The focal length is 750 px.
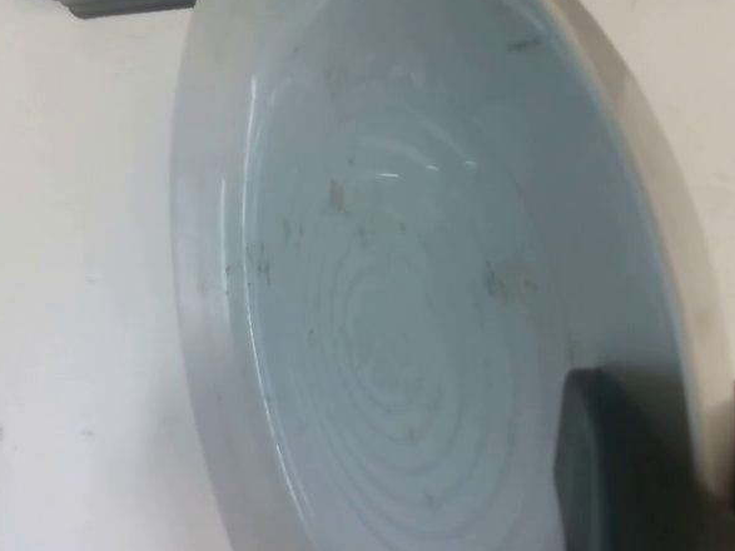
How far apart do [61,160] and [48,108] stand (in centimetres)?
3.2

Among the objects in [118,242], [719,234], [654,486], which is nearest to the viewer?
[654,486]

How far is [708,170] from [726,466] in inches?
6.30

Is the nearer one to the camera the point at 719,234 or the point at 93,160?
the point at 719,234

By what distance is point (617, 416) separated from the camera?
0.321 feet

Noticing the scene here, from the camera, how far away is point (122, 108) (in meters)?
0.38

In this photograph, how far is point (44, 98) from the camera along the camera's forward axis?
41.9cm

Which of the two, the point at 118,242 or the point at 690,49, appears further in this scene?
the point at 118,242

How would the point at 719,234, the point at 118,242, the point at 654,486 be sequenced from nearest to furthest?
the point at 654,486 < the point at 719,234 < the point at 118,242

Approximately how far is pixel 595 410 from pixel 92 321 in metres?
0.34

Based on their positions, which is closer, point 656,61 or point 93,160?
point 656,61

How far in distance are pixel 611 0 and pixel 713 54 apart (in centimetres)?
3.9

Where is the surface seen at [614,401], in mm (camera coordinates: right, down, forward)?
(33, 17, 103)

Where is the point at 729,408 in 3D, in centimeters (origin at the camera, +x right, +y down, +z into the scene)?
(4.9, 1.8, 10.3)

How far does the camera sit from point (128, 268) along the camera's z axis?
380 mm

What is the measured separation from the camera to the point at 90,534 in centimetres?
39.1

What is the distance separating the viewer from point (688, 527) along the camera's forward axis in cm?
7.2

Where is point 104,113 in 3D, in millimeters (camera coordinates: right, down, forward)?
(-136, -84, 392)

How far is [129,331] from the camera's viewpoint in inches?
14.92

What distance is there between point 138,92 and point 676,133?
0.26 meters

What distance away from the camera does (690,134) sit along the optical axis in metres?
0.24

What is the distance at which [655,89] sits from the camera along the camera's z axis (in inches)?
9.85
